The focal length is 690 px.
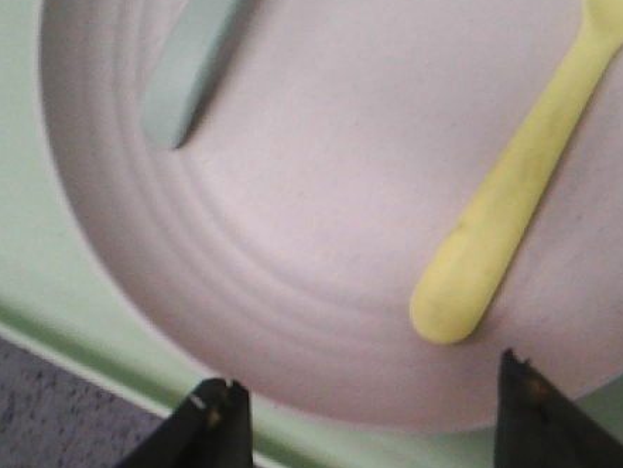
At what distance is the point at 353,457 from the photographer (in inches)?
8.89

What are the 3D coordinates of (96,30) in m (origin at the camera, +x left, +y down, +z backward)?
(0.068, -0.065, -0.229)

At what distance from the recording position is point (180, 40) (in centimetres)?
22.4

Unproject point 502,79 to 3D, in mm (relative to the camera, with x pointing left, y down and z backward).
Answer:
(-63, -51, -227)

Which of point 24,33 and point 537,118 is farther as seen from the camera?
point 24,33

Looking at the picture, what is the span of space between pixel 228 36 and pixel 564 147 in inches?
4.64

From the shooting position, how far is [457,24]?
0.23 m

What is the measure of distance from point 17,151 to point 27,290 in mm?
48

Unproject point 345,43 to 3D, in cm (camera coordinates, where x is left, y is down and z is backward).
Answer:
(-1.1, -6.4, -23.4)

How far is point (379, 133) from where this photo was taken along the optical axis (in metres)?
0.23

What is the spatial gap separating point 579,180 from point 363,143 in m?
0.07

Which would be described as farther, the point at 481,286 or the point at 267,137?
the point at 267,137

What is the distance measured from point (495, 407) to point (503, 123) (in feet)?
0.30

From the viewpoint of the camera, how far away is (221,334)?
0.21 meters

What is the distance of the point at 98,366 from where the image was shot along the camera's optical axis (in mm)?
241

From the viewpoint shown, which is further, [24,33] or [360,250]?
[24,33]

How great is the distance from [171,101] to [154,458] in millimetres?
158

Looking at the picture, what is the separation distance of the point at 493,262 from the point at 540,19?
83 millimetres

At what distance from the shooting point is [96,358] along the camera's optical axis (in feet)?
0.79

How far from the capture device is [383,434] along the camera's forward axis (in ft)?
0.74

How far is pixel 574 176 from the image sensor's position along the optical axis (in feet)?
0.73
